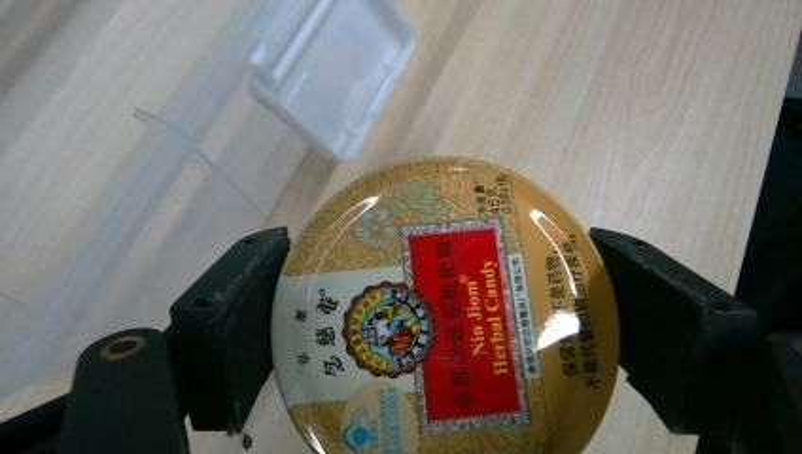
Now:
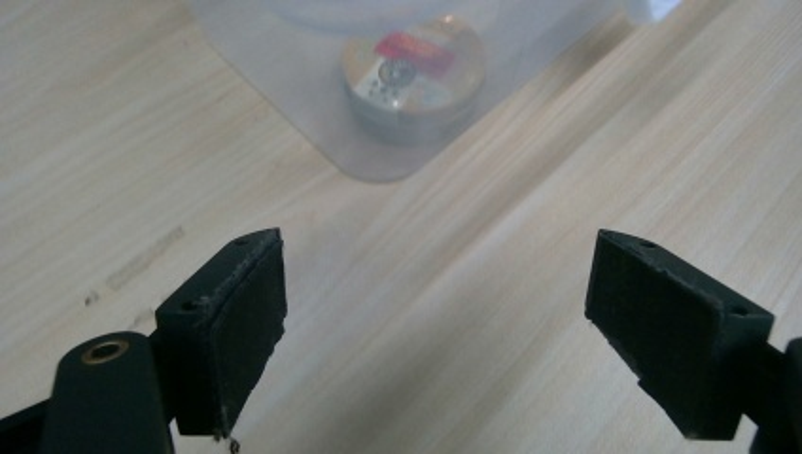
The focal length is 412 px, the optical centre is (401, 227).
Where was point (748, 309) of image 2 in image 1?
on the gripper
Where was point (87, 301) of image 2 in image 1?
out of view
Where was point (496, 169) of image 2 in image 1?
hidden
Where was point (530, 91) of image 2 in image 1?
[289, 204]
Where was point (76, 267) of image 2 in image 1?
out of view
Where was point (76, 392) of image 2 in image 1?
on the gripper
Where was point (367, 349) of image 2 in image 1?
out of view
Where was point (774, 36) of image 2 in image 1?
[501, 67]
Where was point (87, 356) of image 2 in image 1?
on the gripper
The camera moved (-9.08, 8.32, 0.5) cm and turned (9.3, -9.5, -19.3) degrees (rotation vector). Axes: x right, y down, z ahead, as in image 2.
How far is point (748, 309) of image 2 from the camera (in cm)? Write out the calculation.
In image 1: it moves with the camera, so can't triangulate
Estimated depth ≈ 6.3 cm
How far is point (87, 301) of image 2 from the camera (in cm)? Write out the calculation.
In image 1: out of view, so can't triangulate
Estimated depth ≈ 18.0 cm
